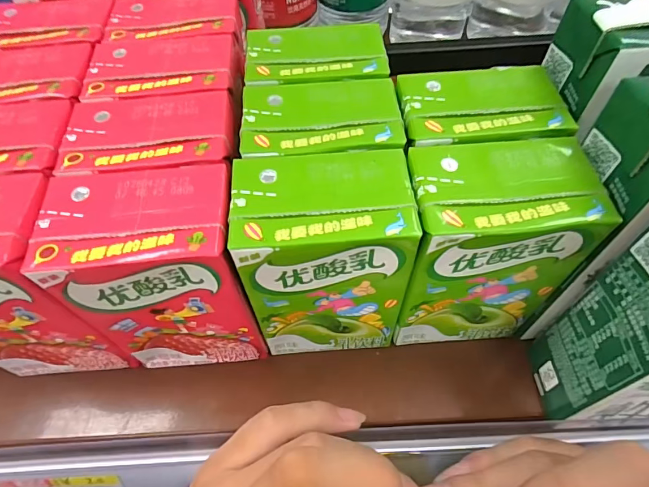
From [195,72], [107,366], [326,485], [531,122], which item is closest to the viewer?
[326,485]

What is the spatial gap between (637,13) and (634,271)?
0.092 m

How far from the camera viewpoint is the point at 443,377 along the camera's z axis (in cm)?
21.8

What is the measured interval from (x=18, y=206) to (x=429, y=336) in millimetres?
184

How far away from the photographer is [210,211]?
140mm

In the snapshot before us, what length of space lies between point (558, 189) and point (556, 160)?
12 mm

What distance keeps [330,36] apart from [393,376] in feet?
0.557

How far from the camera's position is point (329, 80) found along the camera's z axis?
175 mm

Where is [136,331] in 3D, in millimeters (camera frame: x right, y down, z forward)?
(-81, 38, 180)

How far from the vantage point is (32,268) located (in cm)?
12.9

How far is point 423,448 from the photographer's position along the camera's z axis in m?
0.192

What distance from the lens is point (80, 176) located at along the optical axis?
0.152m

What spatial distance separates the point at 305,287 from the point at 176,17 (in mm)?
155

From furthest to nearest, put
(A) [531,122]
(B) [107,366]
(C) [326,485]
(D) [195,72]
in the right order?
(B) [107,366], (D) [195,72], (A) [531,122], (C) [326,485]

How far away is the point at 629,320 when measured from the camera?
14.3 centimetres

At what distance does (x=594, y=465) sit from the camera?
0.444 ft

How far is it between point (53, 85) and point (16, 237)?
8.1 cm

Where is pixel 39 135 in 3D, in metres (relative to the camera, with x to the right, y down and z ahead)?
(-0.110, -0.042, 0.161)

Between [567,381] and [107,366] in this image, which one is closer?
[567,381]

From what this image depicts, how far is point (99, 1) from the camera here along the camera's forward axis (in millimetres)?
216

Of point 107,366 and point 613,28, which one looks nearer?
point 613,28

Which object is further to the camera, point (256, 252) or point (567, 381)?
point (567, 381)

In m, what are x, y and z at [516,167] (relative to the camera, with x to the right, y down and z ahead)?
(0.068, -0.027, 0.147)
